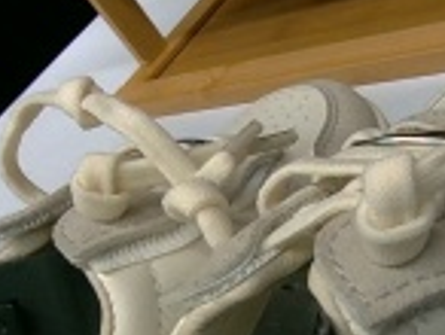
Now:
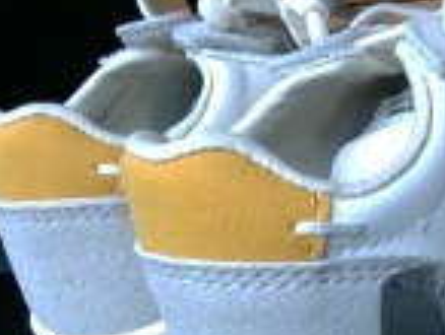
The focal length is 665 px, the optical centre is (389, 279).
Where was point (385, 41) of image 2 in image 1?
moved
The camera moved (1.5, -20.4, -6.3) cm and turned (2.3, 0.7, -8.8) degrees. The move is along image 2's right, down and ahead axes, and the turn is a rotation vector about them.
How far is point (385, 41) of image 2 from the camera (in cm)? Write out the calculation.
Same point in image 1: it moved, so can't triangulate
Depth ≈ 13.3 cm
